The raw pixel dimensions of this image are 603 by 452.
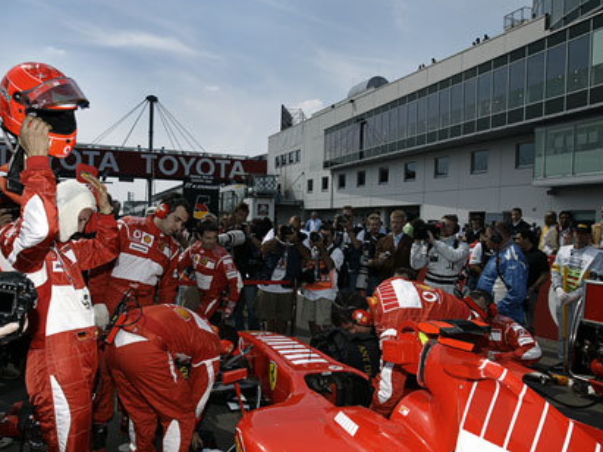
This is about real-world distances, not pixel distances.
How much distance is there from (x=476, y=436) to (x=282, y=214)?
4449 cm

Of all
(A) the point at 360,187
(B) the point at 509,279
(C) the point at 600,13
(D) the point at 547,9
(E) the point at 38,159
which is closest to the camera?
(E) the point at 38,159

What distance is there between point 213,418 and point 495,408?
2.80m

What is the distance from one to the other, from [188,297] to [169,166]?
16.4m

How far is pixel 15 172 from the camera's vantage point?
6.93 ft

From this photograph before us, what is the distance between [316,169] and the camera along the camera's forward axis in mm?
41637

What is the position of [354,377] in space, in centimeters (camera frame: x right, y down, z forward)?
(37, 109, 323)

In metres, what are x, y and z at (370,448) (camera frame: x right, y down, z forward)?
(0.32, 1.07, 2.16)

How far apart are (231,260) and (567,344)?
13.7 ft

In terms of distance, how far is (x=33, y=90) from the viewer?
2.10 m

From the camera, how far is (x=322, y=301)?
7132mm

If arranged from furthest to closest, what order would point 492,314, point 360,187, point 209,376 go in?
point 360,187, point 492,314, point 209,376

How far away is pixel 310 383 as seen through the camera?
3121 millimetres

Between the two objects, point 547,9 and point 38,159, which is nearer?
point 38,159

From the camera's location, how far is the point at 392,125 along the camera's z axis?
31.4 metres

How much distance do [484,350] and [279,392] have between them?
139 cm

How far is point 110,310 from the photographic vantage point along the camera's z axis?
12.6 feet

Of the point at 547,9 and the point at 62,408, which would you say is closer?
the point at 62,408

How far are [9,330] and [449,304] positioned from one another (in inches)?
127

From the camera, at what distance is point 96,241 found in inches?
103

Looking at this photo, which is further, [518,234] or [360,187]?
[360,187]

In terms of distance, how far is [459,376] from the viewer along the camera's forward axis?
7.18 ft

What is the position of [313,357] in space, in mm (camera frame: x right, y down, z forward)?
(78, 985, 3354)
